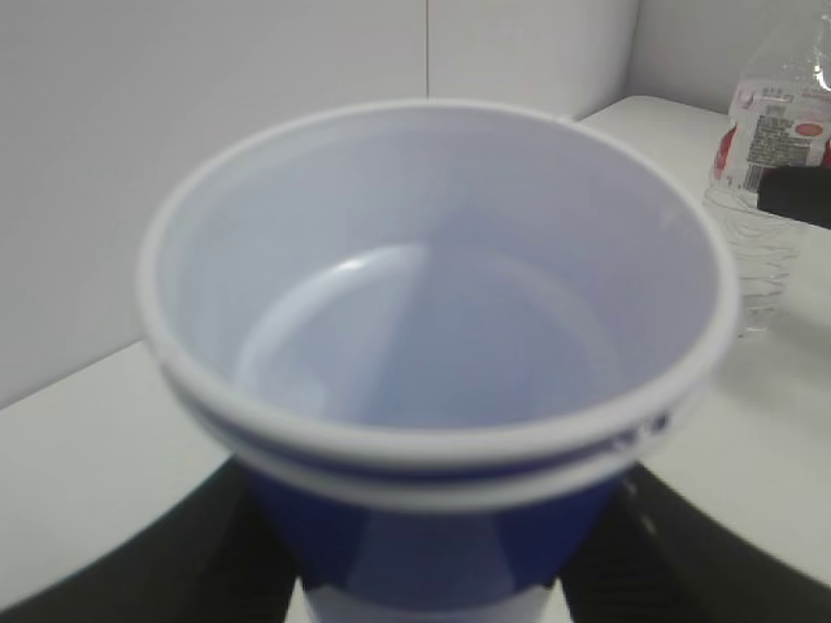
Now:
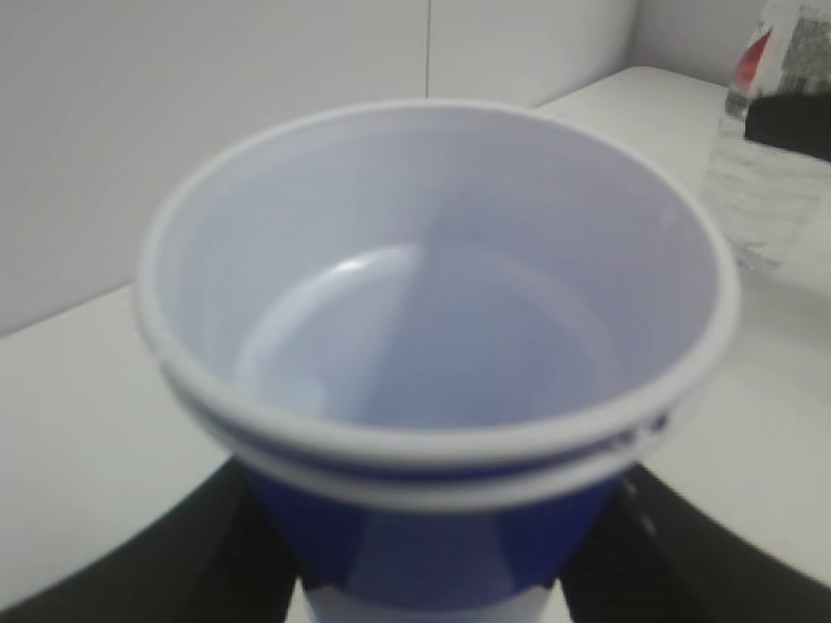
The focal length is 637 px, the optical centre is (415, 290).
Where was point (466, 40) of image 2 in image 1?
[466, 85]
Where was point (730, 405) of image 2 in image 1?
[727, 440]
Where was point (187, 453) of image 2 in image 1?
hidden
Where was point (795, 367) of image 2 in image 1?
[790, 400]
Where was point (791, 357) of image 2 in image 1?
[786, 390]
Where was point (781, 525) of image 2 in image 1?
hidden
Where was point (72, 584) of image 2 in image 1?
on the gripper
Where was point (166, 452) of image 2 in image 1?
hidden
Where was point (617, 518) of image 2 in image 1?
on the gripper
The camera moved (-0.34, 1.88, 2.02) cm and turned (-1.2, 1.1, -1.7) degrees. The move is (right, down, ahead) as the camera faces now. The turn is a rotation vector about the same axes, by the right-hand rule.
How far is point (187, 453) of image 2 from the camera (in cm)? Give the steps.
Same point in image 1: hidden, so can't triangulate
Estimated depth: about 29.7 cm
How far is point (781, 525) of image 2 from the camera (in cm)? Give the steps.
Same point in image 1: hidden, so can't triangulate
Estimated depth: about 27.0 cm
